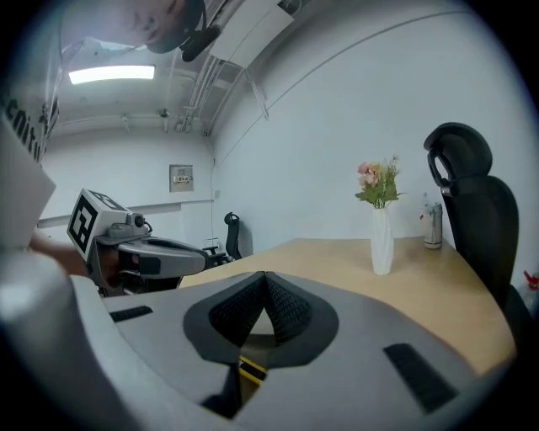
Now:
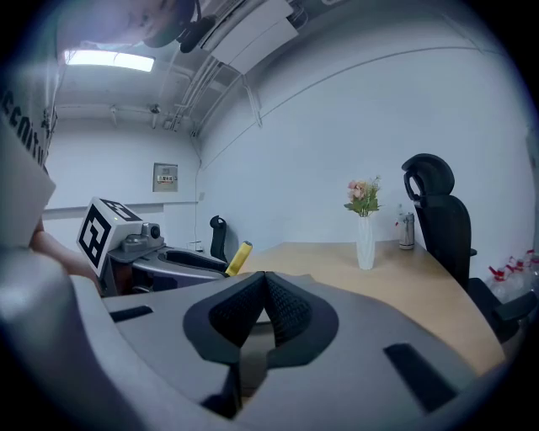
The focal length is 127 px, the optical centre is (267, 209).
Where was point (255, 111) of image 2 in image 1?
[261, 104]
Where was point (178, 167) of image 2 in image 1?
[192, 167]
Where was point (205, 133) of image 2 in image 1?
[216, 132]
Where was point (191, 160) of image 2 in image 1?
[205, 159]
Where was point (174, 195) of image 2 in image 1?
[191, 194]
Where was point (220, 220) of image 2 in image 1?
[233, 217]
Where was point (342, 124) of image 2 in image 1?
[352, 105]
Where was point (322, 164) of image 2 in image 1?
[333, 151]
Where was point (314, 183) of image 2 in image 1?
[326, 172]
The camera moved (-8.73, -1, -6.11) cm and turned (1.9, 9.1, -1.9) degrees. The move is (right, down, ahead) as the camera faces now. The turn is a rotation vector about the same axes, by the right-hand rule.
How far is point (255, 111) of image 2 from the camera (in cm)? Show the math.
Match in image 1: (261, 104)
Lens distortion: too large to triangulate
Estimated depth ≈ 131.5 cm
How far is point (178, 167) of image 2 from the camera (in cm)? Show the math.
Match in image 1: (192, 167)
Lens distortion: too large to triangulate
Estimated depth ≈ 215.3 cm
